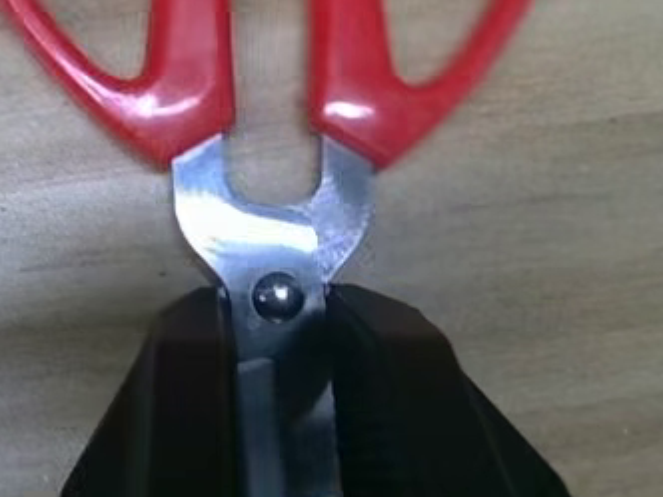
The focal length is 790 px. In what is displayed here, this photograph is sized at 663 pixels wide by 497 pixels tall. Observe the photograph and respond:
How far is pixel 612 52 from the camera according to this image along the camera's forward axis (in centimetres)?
12.3

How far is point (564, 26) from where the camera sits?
0.121m

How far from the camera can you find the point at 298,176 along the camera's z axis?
105 millimetres

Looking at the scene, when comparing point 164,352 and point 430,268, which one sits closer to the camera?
point 164,352

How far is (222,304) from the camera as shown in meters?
0.094

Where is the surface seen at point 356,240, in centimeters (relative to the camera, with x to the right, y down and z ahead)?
(0.3, -0.1, 10.5)

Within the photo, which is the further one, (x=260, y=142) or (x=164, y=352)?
(x=260, y=142)

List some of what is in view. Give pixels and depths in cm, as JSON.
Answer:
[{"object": "red-handled scissors", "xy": [194, 0], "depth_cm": 9.7}]

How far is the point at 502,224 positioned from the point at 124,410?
6.4 cm

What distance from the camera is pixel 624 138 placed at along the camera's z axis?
0.123 meters

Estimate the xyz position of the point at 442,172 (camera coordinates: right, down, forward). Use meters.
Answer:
(0.015, -0.011, 0.115)

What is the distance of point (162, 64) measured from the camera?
0.096 m

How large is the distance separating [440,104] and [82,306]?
2.11 inches

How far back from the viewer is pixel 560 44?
121 mm

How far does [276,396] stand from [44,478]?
0.032 meters

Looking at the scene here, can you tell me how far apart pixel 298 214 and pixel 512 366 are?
0.039m

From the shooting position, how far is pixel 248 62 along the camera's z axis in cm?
10.4
